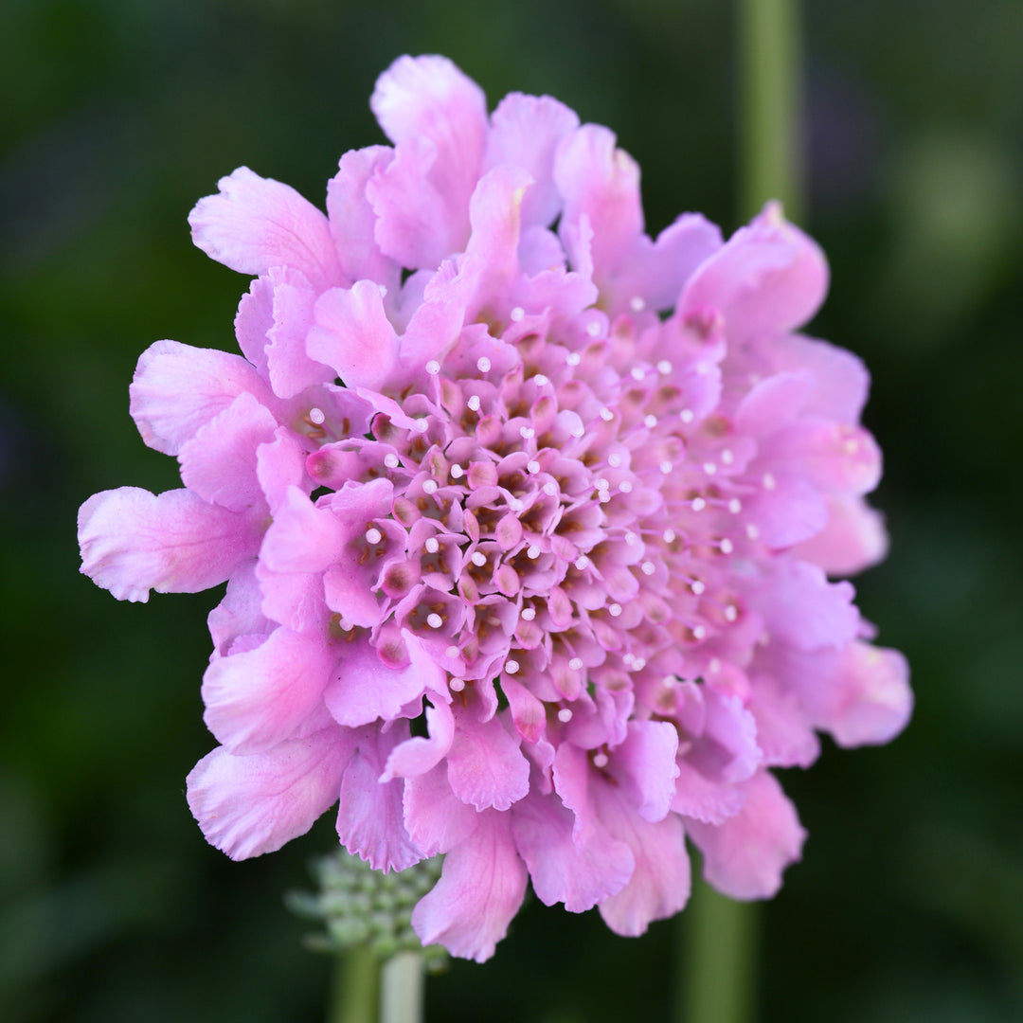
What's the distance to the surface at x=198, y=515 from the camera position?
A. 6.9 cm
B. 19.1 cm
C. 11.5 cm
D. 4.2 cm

C

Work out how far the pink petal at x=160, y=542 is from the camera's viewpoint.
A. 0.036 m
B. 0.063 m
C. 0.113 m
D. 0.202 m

C

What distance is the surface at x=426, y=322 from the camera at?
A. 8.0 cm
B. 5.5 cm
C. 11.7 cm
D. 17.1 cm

C

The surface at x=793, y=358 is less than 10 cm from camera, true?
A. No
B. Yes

A

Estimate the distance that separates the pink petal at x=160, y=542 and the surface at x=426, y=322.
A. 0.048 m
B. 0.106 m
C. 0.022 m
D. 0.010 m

C

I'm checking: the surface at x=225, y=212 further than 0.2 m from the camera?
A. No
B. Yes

A

